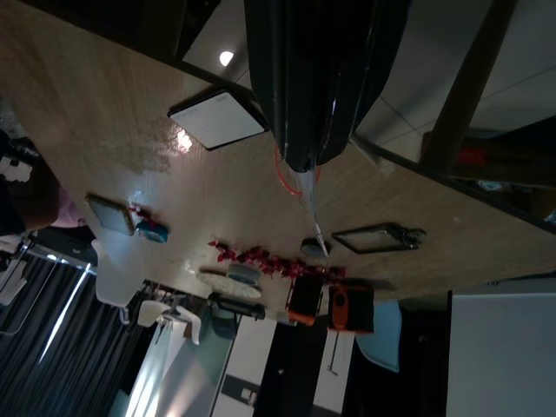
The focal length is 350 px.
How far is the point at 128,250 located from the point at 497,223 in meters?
0.918

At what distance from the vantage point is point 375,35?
0.065m

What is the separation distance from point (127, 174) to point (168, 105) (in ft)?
0.719

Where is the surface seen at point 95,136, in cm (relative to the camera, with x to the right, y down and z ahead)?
(-22.7, -10.3, 43.2)

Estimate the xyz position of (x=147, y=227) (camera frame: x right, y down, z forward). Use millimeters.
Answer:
(-261, 15, 694)

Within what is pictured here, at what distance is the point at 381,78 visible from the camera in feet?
0.248

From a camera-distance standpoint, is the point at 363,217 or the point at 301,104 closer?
the point at 301,104

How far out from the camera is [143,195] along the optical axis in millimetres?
574

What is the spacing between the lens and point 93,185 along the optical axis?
1.956 feet

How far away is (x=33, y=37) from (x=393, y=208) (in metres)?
0.383

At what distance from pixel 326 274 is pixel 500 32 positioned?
0.549 metres

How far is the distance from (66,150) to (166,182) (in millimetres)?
145

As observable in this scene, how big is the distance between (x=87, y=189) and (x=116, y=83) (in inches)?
14.28

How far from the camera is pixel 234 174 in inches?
16.78

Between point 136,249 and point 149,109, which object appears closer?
point 149,109

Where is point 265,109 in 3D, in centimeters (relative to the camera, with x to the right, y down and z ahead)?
(-0.3, -2.6, 8.2)

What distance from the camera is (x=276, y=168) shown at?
39.0cm

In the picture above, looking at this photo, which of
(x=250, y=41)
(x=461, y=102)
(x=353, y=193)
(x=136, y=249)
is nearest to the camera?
(x=250, y=41)

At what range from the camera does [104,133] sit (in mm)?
416

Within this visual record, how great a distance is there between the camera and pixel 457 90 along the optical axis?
0.578m

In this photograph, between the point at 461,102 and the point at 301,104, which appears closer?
the point at 301,104

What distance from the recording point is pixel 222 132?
34.4 centimetres

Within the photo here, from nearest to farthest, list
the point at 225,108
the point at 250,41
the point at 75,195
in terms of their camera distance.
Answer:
1. the point at 250,41
2. the point at 225,108
3. the point at 75,195
